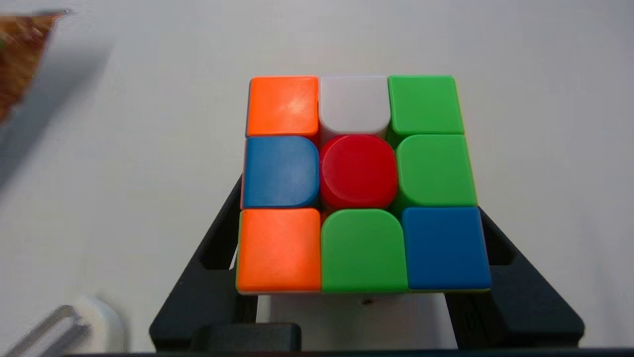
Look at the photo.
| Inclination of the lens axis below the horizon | 68 deg |
